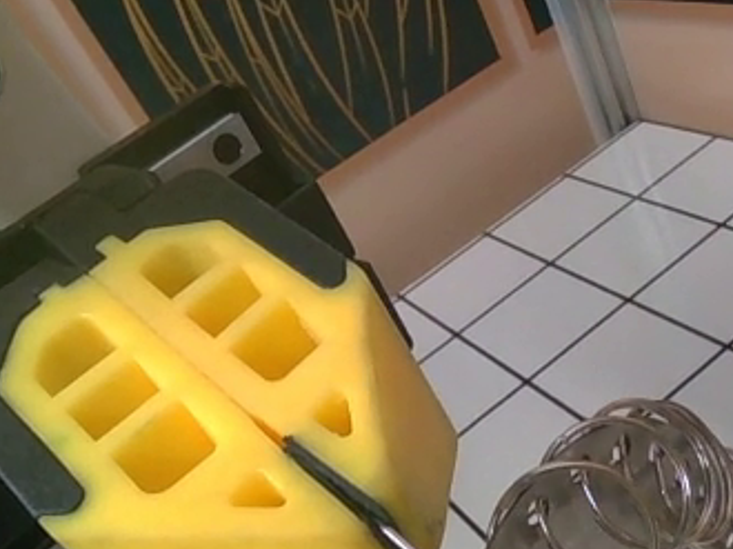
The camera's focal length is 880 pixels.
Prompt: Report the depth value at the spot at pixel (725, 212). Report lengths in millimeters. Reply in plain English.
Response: The depth of the spot at pixel (725, 212) is 666 mm.

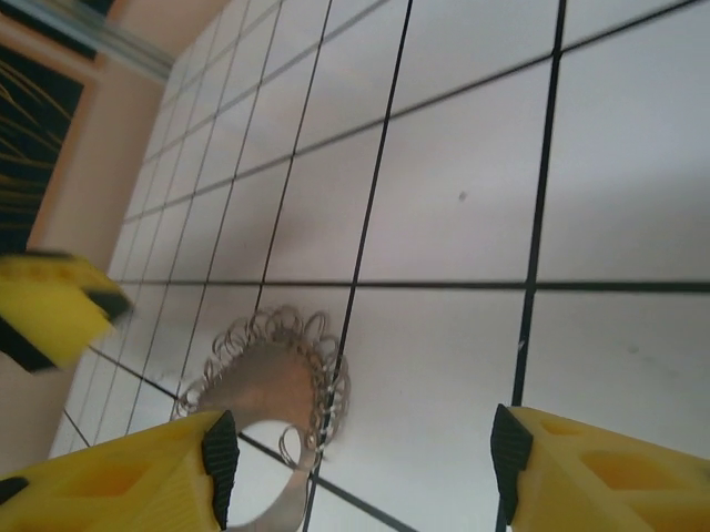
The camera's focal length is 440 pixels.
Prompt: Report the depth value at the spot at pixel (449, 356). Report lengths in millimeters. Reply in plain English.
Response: The depth of the spot at pixel (449, 356) is 179 mm.

